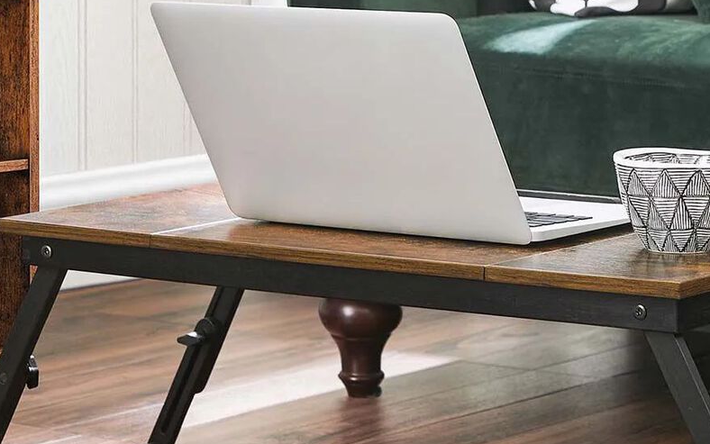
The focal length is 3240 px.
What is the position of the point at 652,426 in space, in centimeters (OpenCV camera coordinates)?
(38, 26, 414)

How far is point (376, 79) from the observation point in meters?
2.85

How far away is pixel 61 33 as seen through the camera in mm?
5748

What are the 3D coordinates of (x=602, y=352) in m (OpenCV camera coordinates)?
(0.37, 0.20, 4.87)

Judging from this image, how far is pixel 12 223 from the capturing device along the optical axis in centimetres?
319

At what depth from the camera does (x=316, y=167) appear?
3.00 meters

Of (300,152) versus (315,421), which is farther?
(315,421)

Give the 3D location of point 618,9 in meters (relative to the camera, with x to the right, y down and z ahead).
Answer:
(0.39, -0.31, 4.75)

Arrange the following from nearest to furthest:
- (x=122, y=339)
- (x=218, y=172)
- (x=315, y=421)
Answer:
(x=218, y=172) → (x=315, y=421) → (x=122, y=339)

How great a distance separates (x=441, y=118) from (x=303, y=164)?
232 mm

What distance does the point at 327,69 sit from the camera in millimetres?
2899

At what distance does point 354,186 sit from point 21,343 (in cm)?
46

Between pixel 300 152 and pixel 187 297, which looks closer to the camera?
pixel 300 152

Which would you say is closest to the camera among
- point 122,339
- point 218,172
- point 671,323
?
point 671,323

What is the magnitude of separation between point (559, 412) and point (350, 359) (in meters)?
0.31

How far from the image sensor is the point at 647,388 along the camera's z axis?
449 cm

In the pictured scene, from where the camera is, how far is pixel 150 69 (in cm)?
604

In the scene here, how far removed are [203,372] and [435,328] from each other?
1.59 m

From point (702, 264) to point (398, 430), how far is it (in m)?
1.44

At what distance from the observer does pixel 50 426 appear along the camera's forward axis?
4.13 metres

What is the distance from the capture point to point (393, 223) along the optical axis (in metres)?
2.96

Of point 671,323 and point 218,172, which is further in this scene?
point 218,172

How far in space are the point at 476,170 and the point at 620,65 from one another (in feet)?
4.88
